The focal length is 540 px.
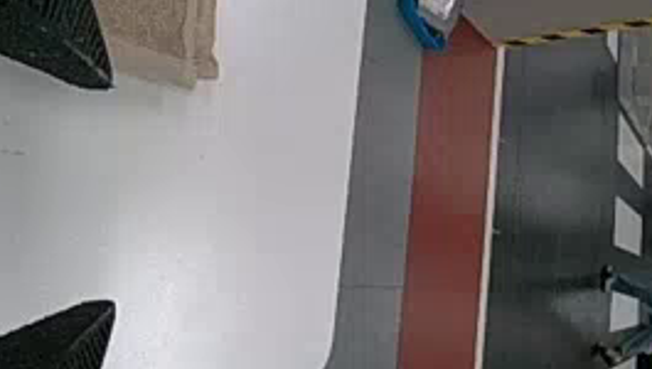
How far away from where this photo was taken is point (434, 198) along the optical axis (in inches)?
95.08

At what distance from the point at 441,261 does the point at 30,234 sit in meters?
2.35

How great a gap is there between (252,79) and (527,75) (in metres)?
3.45

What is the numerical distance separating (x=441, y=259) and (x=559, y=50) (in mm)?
2442

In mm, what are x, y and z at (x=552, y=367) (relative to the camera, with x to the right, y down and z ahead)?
(1706, 1386, 4038)

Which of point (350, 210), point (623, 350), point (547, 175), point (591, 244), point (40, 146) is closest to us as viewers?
point (40, 146)

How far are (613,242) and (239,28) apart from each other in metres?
6.56

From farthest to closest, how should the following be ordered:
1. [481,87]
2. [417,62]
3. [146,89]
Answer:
[481,87], [417,62], [146,89]

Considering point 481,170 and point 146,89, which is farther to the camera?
point 481,170

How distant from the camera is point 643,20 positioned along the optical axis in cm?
246.5

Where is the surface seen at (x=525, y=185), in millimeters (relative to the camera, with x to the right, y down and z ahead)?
(1275, 8, 3454)

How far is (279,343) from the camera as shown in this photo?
39.4cm

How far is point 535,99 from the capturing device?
3620 mm

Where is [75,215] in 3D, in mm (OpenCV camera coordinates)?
(-130, 16, 271)

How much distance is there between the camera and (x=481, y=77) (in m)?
2.85

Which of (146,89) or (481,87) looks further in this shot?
(481,87)

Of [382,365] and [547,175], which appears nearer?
[382,365]

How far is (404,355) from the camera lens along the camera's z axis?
87.15 inches

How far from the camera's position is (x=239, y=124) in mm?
363

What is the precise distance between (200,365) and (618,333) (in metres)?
7.21

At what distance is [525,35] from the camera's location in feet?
9.08

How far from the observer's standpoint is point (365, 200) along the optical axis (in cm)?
196.7

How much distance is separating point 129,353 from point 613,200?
6.57m
